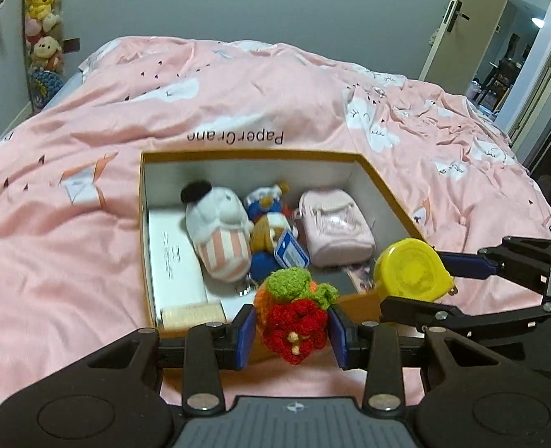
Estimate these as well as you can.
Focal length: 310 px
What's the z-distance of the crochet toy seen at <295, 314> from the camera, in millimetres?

The depth is 135 millimetres.

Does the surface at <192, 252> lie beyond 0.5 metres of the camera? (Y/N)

N.

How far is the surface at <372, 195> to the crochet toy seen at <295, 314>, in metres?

Looks like 0.307 metres.

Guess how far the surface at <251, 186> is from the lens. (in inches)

The depth is 15.8 inches.

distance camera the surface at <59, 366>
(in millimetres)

The depth is 179 millimetres.

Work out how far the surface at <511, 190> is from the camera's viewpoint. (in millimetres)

Its depth is about 563 millimetres.

